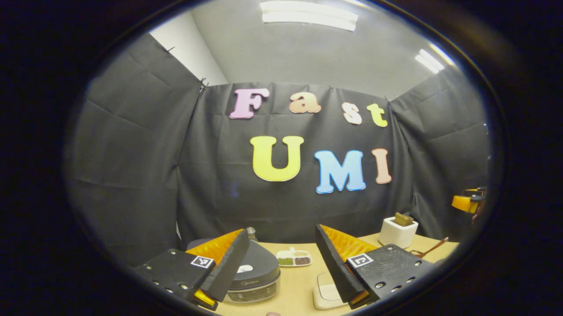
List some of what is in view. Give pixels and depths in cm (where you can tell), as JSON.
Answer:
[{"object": "pale wood-grain bench", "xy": [299, 285]}, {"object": "rice cooker", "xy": [257, 274]}, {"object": "small divided dish", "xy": [294, 258], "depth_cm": 53.3}]

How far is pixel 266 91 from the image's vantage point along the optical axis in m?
1.078

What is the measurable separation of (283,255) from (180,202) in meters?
0.768

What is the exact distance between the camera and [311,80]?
2.207 m

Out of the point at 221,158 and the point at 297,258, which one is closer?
the point at 297,258

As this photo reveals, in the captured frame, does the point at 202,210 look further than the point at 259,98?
No

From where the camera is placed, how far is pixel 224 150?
90.1 cm

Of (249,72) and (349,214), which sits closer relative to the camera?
(349,214)

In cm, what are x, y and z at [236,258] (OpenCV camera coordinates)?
(-4.0, 9.8, 8.9)

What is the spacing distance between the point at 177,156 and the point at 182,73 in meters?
0.866

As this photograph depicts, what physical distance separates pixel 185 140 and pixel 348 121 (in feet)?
4.236

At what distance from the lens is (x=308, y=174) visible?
882mm

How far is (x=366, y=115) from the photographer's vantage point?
1.044 meters

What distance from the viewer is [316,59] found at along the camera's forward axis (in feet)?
5.654

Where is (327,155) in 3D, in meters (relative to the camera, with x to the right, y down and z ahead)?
(0.306, -0.038, 0.921)

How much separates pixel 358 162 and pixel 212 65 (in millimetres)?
2813

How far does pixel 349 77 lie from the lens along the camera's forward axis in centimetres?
186.6

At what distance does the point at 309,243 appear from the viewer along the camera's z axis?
76.6 cm
